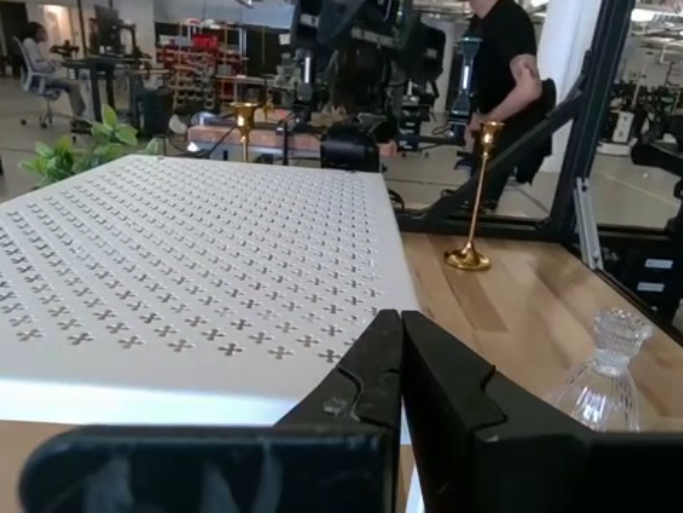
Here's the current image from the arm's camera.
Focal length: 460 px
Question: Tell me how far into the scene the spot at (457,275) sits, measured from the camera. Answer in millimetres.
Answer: about 581 millimetres

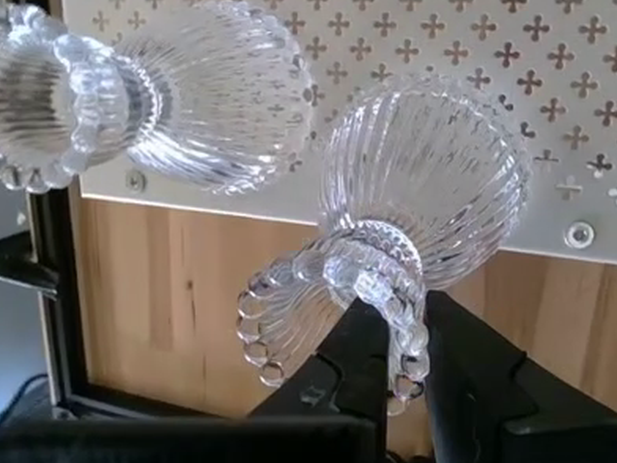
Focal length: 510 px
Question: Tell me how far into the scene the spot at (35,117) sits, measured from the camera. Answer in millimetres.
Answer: about 118 millimetres

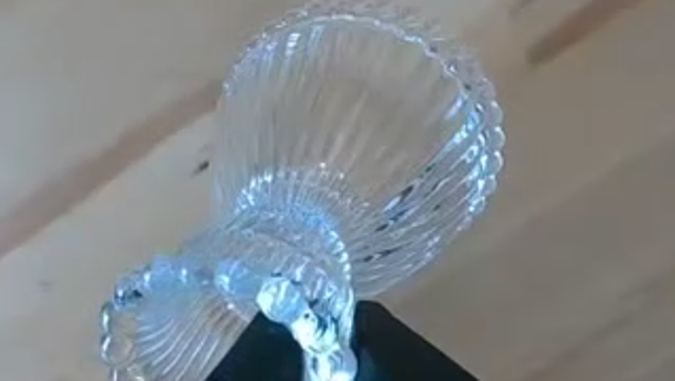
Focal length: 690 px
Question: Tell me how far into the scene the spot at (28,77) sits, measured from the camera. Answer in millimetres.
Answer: about 166 millimetres

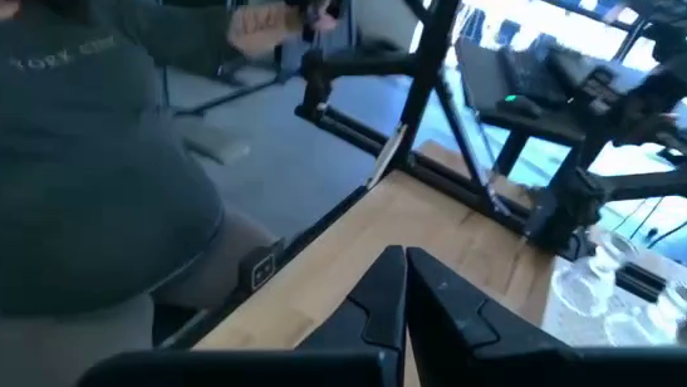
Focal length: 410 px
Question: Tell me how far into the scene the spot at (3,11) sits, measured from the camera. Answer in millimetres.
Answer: about 621 millimetres

